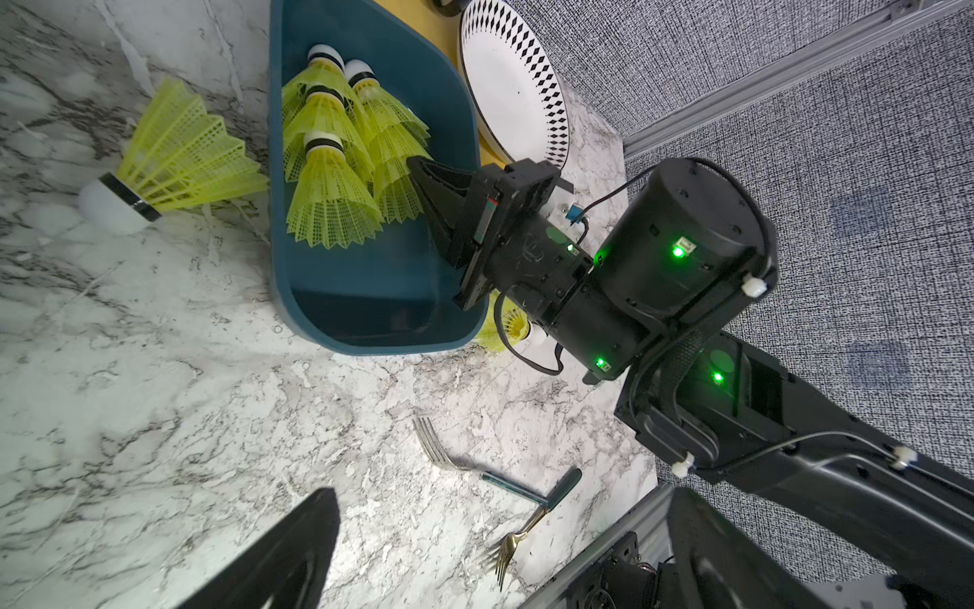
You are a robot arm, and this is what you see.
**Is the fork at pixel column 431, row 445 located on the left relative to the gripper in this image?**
Yes.

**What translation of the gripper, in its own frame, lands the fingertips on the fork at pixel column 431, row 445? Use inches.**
Left 2.3 inches, down 5.9 inches, forward 6.2 inches.

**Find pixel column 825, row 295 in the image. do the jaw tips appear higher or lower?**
Lower.

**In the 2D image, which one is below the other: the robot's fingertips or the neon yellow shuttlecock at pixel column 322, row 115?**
The robot's fingertips.

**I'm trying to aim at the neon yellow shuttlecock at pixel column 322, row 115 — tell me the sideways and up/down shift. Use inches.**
Left 4.7 inches, up 3.7 inches.

